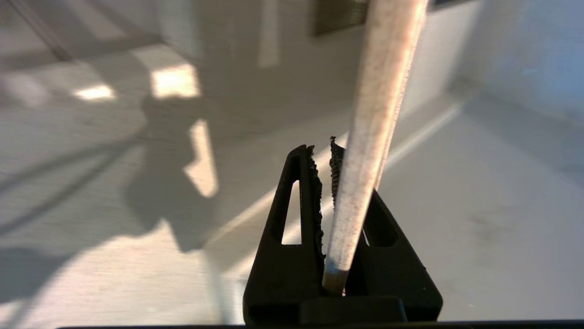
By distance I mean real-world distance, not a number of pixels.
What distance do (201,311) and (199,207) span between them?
183 millimetres

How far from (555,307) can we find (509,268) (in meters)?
0.04

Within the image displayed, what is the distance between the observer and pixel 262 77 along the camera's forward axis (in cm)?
21.5

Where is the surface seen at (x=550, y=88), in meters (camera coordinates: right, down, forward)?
(0.469, -0.139, 0.517)

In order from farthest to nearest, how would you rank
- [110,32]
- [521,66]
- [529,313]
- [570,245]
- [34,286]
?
1. [521,66]
2. [570,245]
3. [529,313]
4. [34,286]
5. [110,32]

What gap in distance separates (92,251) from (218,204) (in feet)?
0.32

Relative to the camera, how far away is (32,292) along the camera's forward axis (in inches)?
7.01

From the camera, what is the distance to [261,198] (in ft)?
0.99

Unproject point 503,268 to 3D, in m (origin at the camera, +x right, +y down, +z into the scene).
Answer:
(0.215, 0.104, 0.291)

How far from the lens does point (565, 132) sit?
49.2 centimetres

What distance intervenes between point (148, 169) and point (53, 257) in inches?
2.92

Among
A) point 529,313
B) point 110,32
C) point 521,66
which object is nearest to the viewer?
point 110,32

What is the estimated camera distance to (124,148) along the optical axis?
17.6 centimetres

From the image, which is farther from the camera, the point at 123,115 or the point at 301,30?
the point at 301,30

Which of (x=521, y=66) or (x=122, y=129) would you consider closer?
(x=122, y=129)

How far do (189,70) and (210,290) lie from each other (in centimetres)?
26.3

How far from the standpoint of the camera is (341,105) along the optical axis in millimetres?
304

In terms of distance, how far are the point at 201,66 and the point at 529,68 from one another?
0.61m

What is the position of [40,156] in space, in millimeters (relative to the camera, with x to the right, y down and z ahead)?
(-126, -5, 145)

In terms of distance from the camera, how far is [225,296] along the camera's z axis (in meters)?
0.33

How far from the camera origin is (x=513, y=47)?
0.53 m

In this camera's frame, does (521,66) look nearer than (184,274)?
No

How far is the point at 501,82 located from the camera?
1.849 ft
